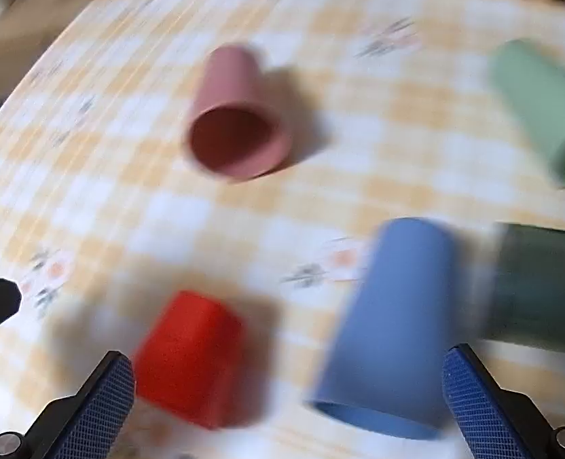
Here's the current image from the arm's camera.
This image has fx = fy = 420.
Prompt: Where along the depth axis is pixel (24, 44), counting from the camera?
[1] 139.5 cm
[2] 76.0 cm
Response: 2

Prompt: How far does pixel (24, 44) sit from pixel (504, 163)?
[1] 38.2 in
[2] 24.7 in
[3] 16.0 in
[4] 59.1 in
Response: 1

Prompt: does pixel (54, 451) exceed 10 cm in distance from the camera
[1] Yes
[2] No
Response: 2

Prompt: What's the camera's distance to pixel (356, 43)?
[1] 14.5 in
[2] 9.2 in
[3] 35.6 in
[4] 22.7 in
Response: 1

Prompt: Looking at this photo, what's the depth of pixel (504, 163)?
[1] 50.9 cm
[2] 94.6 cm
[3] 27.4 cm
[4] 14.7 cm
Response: 3

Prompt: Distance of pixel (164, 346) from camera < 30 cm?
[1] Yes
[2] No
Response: 1

